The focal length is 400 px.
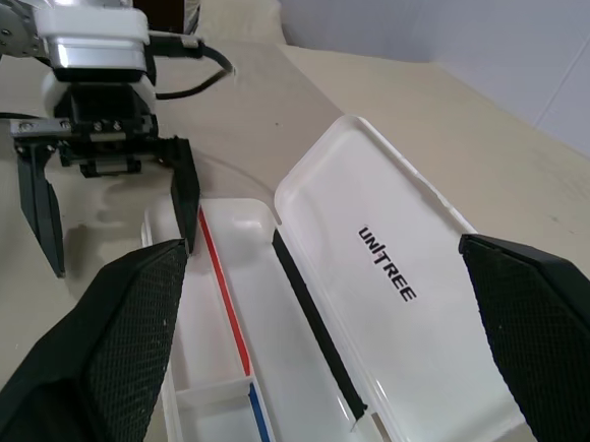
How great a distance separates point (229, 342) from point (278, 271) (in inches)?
2.65

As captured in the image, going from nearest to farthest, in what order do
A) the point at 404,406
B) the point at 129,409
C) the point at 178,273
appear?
the point at 129,409 → the point at 178,273 → the point at 404,406

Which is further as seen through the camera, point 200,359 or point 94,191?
point 94,191

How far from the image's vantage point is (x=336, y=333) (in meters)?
0.228

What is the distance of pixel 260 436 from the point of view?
18.3 cm

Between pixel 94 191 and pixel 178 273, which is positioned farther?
pixel 94 191

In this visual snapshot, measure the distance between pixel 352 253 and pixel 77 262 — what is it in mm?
167

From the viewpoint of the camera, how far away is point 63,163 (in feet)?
0.795

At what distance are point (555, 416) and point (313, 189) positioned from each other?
0.730ft

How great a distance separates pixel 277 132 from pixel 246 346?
0.278 meters

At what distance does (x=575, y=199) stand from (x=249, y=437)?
47.6cm

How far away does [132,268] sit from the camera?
7.4 cm

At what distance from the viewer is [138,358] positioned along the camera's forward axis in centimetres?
7.0

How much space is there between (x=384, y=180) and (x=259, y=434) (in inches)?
5.99

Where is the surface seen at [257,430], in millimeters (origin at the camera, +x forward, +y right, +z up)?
(186, -17, -98)

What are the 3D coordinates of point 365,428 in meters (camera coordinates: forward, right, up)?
(0.195, 0.035, -0.101)

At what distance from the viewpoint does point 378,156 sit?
0.249 metres

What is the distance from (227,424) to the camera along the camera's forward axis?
18.6cm

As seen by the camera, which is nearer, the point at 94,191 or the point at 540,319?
the point at 540,319

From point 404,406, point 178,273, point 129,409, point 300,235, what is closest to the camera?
point 129,409

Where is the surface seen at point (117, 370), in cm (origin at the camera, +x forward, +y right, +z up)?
(6.3, -2.8, -2.4)

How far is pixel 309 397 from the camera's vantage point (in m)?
0.203

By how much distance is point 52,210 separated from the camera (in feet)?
0.731
